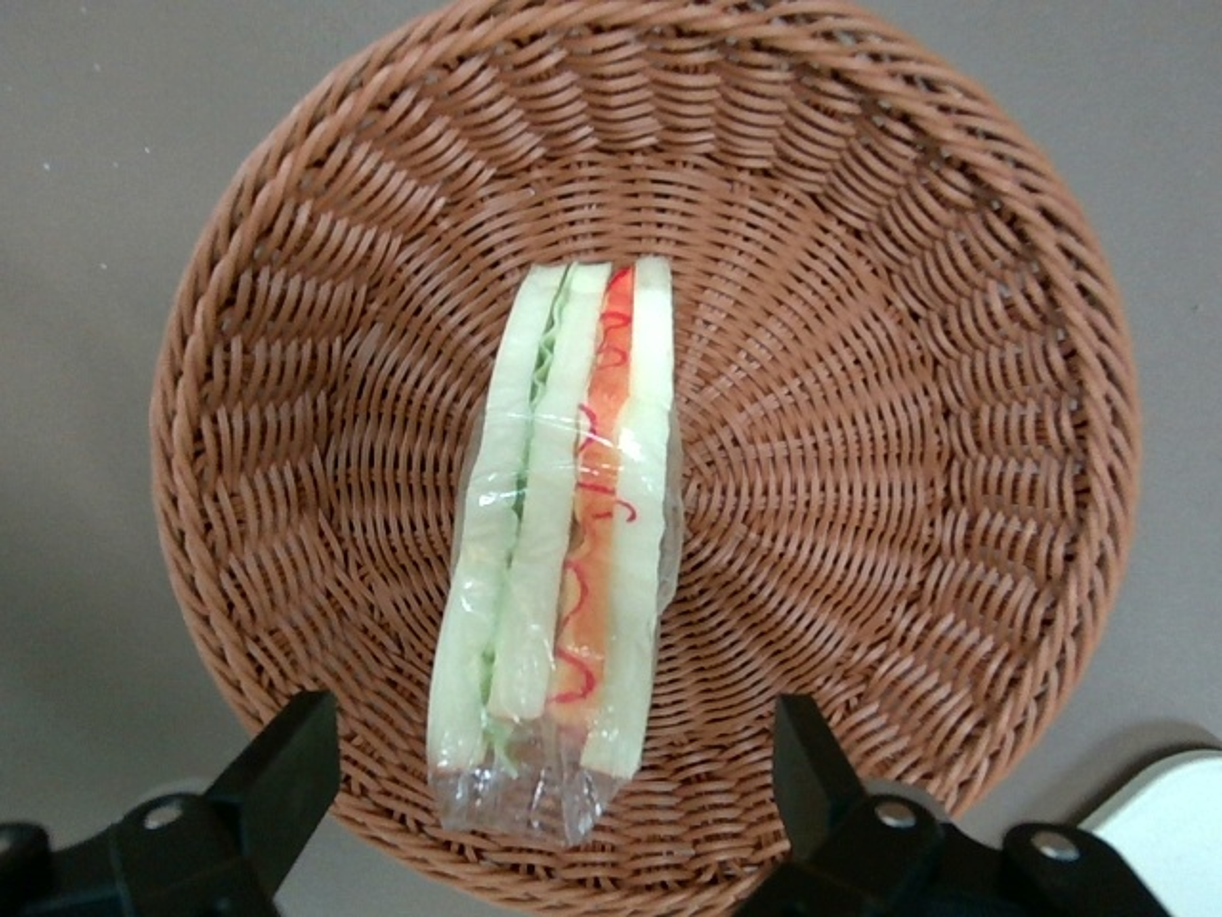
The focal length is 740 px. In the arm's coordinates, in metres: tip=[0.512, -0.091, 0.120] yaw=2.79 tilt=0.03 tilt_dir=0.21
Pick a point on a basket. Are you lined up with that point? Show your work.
Basket: pixel (900, 478)
Spot straight below the gripper: (561, 705)
Error right in the image ≈ 0.110 m
Error up in the image ≈ 0.031 m
Image right, in the arm's axes = (cos(yaw), sin(yaw)) = (cos(2.79), sin(2.79)) = (-0.939, 0.344)
Image up, in the arm's axes = (-sin(yaw), cos(yaw)) = (-0.344, -0.939)
Move = error right * image right + error up * image up = 0.110 * (-0.939, 0.344) + 0.031 * (-0.344, -0.939) = (-0.114, 0.009) m
Goal = tip + move = (0.512, -0.091) + (-0.114, 0.009) = (0.398, -0.082) m
Distance to move = sqrt((-0.114)^2 + 0.009^2) = 0.114 m
Lined up (within 0.02 m)? 0.114 >= 0.02, so no
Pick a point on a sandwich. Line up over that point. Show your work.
Sandwich: pixel (566, 554)
Spot straight below the gripper: (561, 705)
Error right in the image ≈ 0.001 m
Error up in the image ≈ 0.030 m
Image right, in the arm's axes = (cos(yaw), sin(yaw)) = (cos(2.79), sin(2.79)) = (-0.939, 0.344)
Image up, in the arm's axes = (-sin(yaw), cos(yaw)) = (-0.344, -0.939)
Move = error right * image right + error up * image up = 0.001 * (-0.939, 0.344) + 0.030 * (-0.344, -0.939) = (-0.011, -0.028) m
Goal = tip + move = (0.512, -0.091) + (-0.011, -0.028) = (0.501, -0.119) m
Distance to move = sqrt((-0.011)^2 + (-0.028)^2) = 0.030 m
Lined up to begin with (within 0.02 m)? 0.030 >= 0.02, so no
